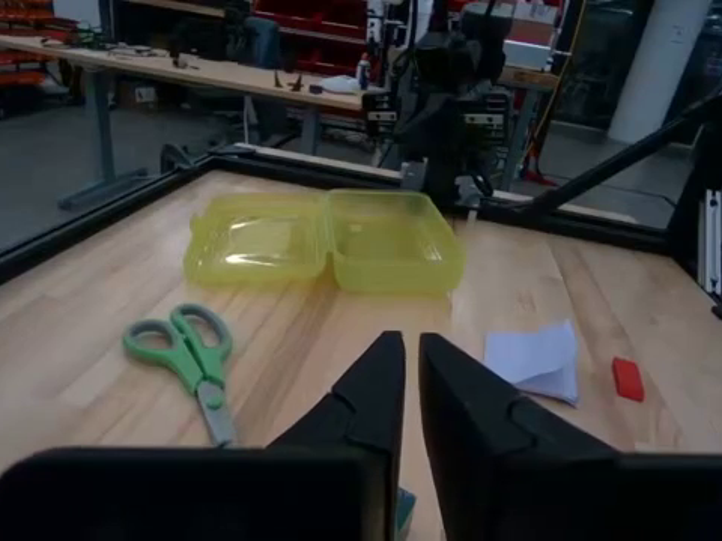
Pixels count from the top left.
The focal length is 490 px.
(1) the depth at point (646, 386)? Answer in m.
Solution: 0.423
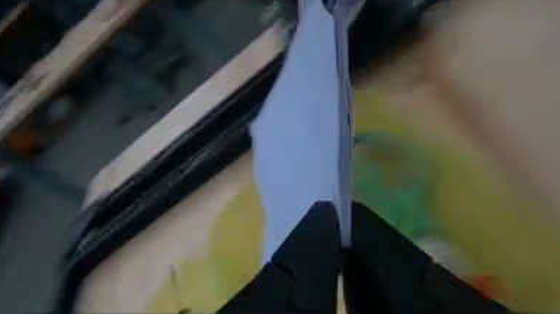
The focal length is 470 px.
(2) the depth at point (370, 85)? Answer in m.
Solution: 0.365
